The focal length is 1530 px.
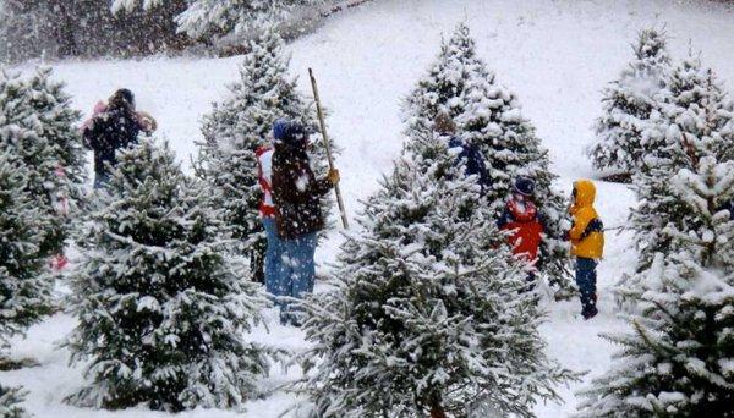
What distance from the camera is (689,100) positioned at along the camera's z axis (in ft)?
83.7

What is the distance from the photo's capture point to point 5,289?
1077cm

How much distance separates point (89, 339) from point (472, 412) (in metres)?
3.71

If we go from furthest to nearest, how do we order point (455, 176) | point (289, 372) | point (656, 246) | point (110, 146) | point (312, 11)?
point (312, 11) → point (110, 146) → point (656, 246) → point (289, 372) → point (455, 176)

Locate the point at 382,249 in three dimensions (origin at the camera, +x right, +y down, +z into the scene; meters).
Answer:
(0.08, 0.22, 8.06)

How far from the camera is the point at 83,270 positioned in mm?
10766

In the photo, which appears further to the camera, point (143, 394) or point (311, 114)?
point (311, 114)

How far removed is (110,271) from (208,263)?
0.71m

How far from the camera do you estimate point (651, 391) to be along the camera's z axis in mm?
5379

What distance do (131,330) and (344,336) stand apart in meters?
2.96

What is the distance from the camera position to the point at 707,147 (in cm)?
1447

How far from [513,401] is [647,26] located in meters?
42.9

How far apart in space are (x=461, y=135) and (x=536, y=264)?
175 cm

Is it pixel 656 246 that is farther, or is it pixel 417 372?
pixel 656 246

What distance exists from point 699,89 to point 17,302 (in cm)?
1684

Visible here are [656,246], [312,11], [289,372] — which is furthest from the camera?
[312,11]

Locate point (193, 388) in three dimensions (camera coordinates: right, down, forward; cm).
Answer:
(-119, 124, 1057)

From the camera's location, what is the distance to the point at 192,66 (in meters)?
52.6

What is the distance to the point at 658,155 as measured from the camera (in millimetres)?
25359

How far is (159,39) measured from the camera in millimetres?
63125

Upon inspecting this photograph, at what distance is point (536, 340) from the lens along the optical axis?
8.37m

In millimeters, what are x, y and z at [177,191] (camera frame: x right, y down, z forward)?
(-1392, -131, 11281)
